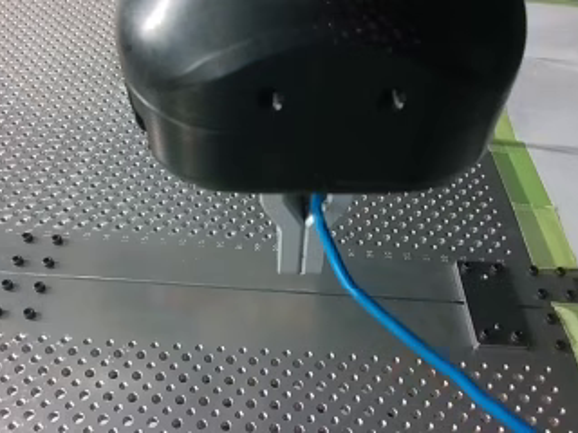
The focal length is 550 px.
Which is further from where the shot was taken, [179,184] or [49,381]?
[179,184]

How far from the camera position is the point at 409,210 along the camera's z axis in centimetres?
63.8

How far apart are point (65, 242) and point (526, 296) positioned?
473mm

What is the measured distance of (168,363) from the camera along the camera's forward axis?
1.561ft

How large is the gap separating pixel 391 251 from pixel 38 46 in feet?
1.947

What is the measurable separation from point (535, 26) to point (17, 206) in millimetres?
886

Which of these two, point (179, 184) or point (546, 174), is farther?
point (546, 174)

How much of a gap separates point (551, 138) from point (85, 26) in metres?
0.699

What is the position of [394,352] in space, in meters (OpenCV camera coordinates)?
(0.097, 0.126, 0.507)

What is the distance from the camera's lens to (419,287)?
0.562 metres

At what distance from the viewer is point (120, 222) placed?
58.1 cm

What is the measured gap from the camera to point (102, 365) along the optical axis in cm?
46.8

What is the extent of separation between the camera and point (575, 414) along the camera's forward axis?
1.590 ft

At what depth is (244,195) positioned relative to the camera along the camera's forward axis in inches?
24.74

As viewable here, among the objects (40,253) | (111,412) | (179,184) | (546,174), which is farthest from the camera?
(546,174)

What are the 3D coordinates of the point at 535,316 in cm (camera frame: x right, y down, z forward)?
(24.2, 9.9, 55.3)

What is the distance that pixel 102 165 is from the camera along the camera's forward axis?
2.100 ft

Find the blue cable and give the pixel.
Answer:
(396, 325)
